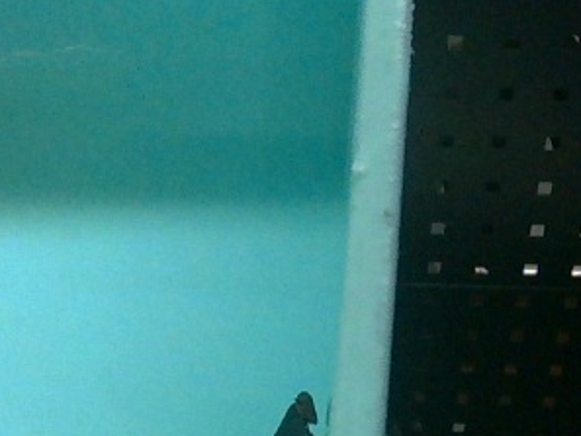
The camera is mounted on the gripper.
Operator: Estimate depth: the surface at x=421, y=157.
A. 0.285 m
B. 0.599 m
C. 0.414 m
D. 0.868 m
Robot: B
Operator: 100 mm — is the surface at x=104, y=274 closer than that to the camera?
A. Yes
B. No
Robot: B
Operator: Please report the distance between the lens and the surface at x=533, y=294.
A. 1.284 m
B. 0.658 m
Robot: B
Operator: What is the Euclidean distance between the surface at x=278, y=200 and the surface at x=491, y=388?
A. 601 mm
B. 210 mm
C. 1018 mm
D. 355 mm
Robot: A
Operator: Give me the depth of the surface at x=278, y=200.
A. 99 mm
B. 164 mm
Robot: B
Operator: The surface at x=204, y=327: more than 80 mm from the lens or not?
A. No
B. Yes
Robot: B
